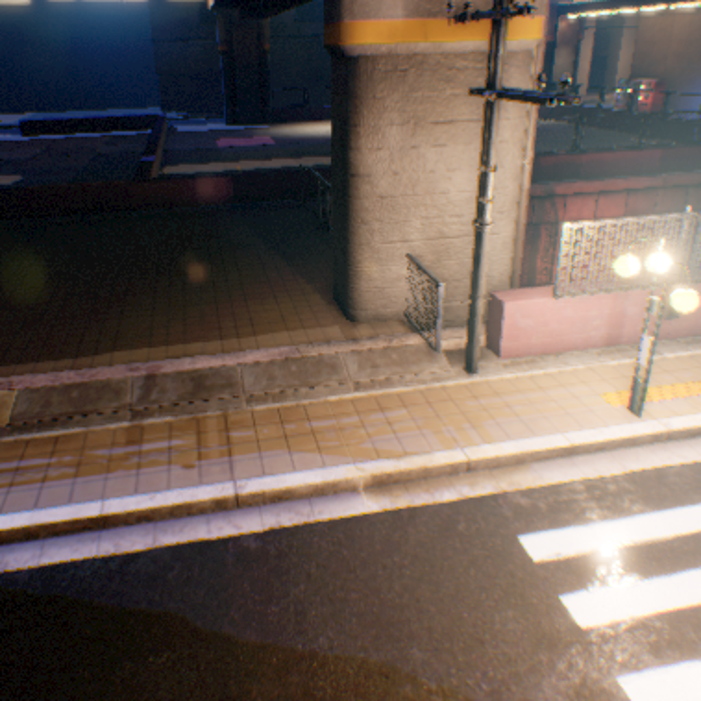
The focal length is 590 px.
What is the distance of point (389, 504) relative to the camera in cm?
719

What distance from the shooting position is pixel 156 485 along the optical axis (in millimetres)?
7029

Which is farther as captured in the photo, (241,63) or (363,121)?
(241,63)

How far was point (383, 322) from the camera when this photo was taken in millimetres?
10572

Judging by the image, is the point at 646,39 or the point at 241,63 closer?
the point at 241,63

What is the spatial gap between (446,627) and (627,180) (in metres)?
19.4

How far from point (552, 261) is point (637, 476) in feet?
50.2

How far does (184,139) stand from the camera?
103 feet

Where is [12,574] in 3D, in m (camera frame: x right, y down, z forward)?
(-3.48, 2.25, 6.13)

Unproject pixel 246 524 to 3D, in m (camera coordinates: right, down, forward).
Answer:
(-1.18, 1.88, 6.83)

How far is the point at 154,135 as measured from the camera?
1030 inches

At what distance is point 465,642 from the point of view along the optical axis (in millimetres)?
5740

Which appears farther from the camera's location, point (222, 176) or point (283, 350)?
point (222, 176)

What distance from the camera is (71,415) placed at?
26.5 ft

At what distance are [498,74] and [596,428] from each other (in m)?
4.74

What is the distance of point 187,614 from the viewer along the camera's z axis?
5.83 m

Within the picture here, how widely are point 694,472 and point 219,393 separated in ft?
20.2

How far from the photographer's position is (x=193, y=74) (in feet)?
157

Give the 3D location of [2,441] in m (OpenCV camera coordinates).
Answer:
(-4.61, 1.17, 7.66)

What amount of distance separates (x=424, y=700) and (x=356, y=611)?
0.94 metres

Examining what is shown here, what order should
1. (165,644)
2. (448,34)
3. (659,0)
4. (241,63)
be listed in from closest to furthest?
1. (165,644)
2. (448,34)
3. (659,0)
4. (241,63)

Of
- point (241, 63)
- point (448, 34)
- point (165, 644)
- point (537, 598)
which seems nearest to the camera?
point (165, 644)

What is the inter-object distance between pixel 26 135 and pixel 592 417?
37.6 meters
